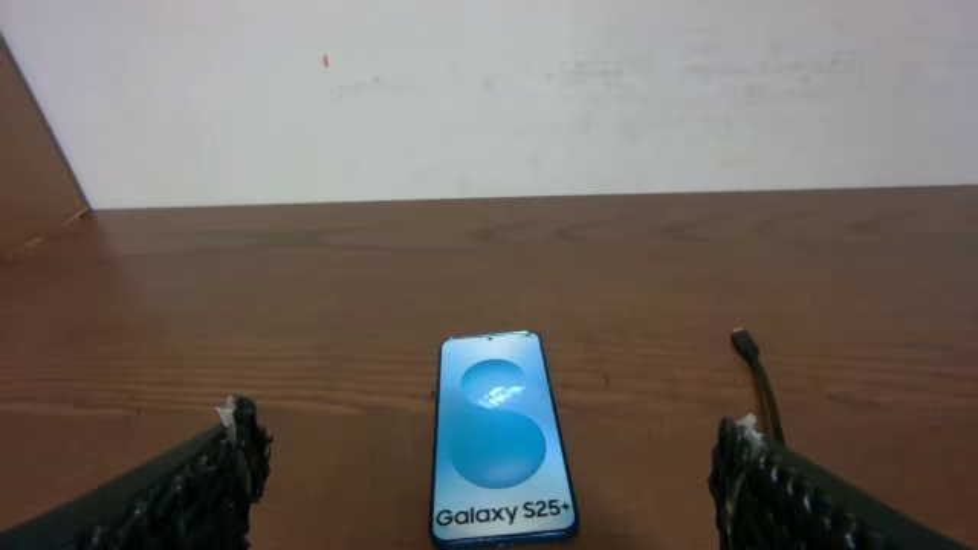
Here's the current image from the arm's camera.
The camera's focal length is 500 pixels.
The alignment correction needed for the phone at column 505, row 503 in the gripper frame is 0.7 centimeters to the right and 14.5 centimeters down.
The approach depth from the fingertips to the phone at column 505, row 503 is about 10.6 centimeters.
